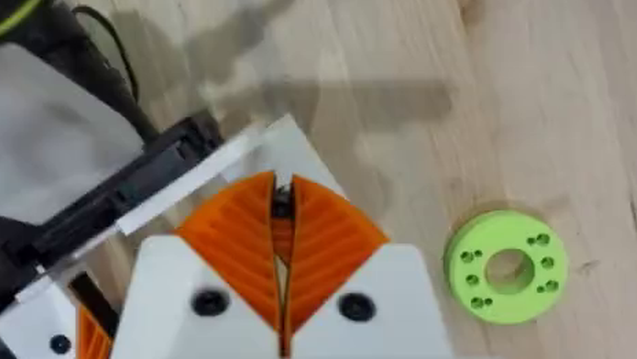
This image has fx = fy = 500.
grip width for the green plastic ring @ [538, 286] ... 4 inches
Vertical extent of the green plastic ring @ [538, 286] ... 1 inch
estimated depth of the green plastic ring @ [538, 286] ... 16 inches
